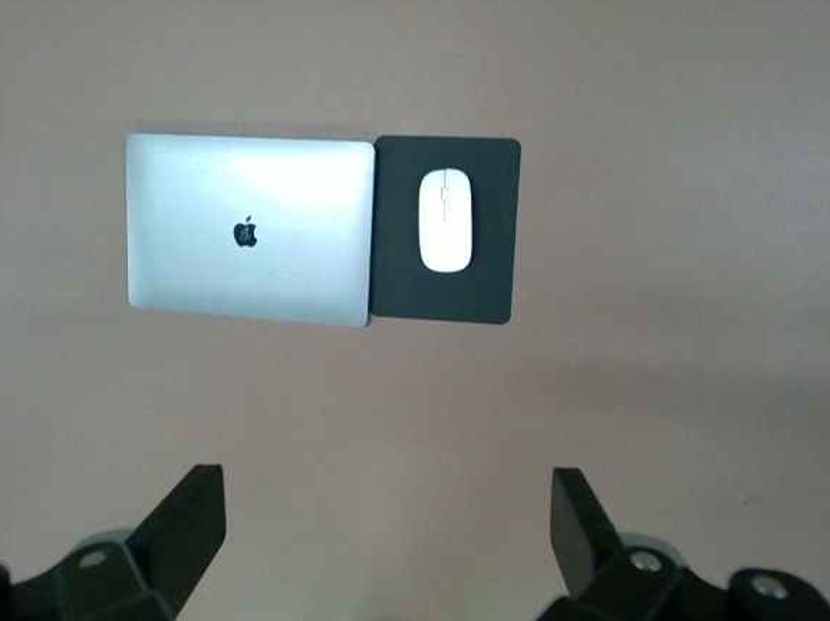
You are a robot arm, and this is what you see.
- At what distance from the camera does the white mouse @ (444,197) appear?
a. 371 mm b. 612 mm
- b. 612 mm
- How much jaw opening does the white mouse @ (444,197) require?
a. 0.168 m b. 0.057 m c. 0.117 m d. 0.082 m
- b. 0.057 m
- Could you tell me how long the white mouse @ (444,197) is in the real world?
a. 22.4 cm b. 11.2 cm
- b. 11.2 cm
